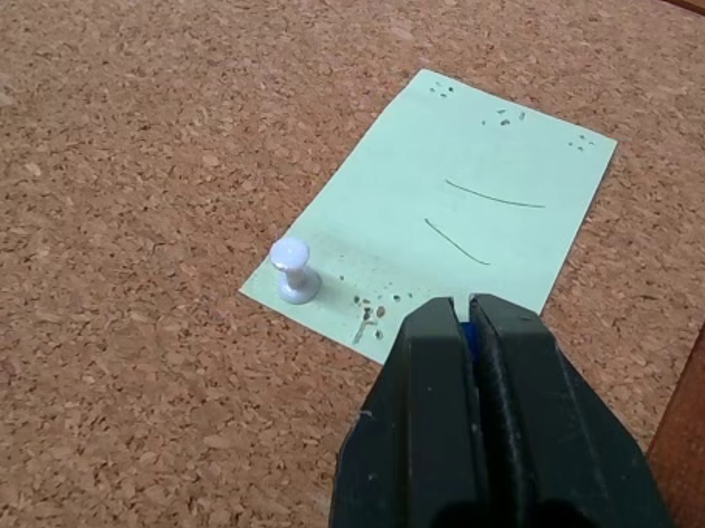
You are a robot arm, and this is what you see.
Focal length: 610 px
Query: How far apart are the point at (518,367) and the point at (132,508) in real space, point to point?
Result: 6.0 centimeters
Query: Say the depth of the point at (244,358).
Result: 10.6 centimeters
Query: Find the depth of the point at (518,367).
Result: 7.4 centimeters
